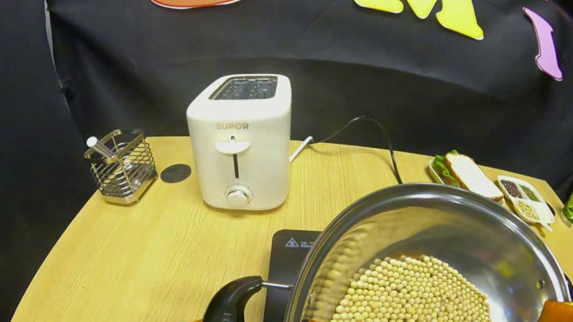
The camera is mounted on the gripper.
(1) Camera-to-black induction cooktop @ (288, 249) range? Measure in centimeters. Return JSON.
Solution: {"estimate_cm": 23.5}
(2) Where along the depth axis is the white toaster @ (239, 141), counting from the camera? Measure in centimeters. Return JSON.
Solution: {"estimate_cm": 27.7}
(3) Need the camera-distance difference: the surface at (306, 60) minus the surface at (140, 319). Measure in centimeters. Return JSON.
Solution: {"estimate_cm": 33.9}
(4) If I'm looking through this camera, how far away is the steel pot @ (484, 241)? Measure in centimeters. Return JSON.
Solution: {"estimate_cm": 19.3}
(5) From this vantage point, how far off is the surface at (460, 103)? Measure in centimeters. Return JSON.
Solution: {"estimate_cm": 54.9}
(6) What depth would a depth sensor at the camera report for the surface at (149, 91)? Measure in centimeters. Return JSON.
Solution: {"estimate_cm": 53.9}
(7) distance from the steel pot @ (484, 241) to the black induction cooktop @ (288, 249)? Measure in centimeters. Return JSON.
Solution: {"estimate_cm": 20.0}
